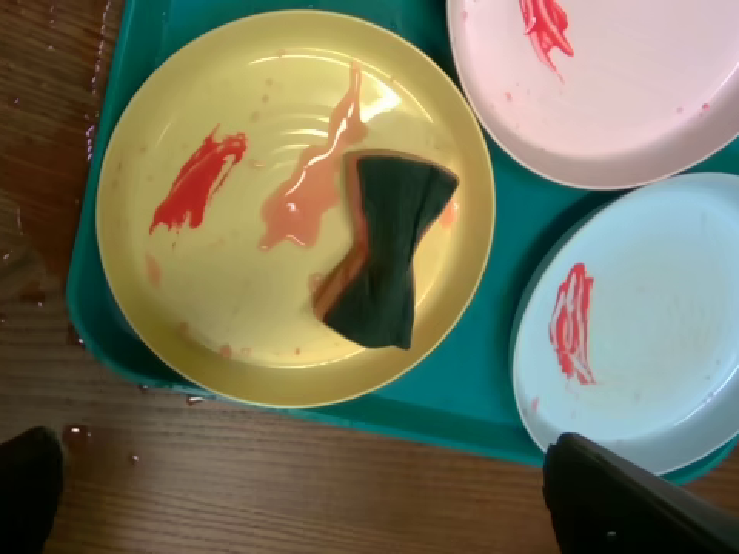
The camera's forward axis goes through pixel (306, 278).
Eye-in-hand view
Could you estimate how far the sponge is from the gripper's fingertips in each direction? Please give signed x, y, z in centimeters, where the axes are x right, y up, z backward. 4.5, 7.5, -13.2
